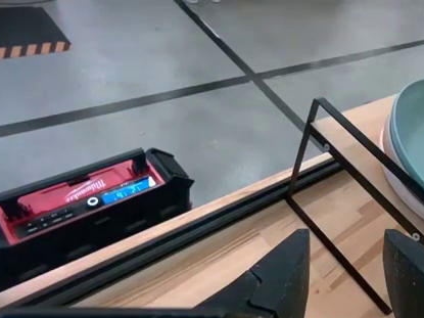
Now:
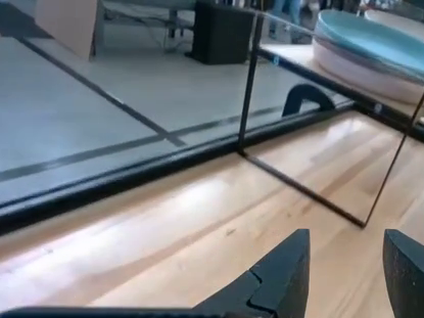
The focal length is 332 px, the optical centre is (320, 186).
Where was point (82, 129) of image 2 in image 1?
[180, 64]
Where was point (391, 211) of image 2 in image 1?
out of view
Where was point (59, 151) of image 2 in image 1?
[160, 86]
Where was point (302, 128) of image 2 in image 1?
hidden
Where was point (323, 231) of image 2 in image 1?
[344, 315]
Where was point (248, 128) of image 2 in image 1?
[302, 171]
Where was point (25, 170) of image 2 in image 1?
[133, 102]
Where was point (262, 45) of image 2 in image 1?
[316, 120]
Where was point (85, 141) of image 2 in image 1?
[182, 77]
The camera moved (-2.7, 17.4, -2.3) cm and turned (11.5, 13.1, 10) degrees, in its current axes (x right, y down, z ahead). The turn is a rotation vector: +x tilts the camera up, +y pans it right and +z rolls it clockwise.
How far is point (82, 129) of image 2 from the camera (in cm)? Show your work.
Match in image 1: (180, 64)
Lens distortion: small
Without the rotation = (180, 64) rotated by (-11.5, -13.1, -10) degrees = (73, 159)
Shift in y = 159 − 129 = 30 px
Pixels from centre = 159 − 186 = -27 px
Depth = (focal length × move down − pixels from centre × move ahead) ÷ shift = (332 × 17.4 − (-27) × (-2.3)) ÷ 30 = (5776.8 − 62.1) ÷ 30 = 5714.7 ÷ 30 = 190.5 cm
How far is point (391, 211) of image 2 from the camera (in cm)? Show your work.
Match in image 1: out of view, so can't triangulate
Depth by eye ≈ 44.8 cm
